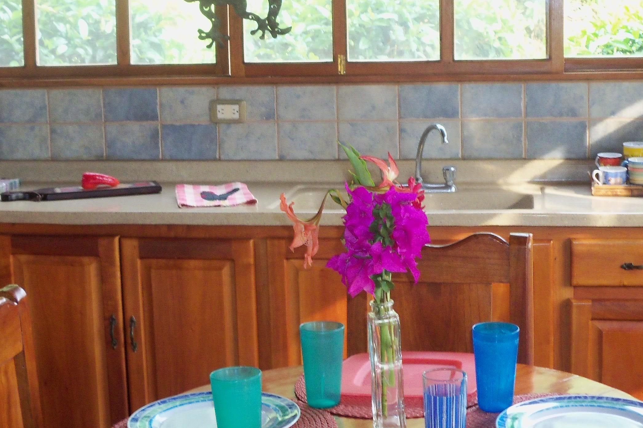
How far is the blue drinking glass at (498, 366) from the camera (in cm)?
191.1
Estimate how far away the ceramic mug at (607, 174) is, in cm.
326.4
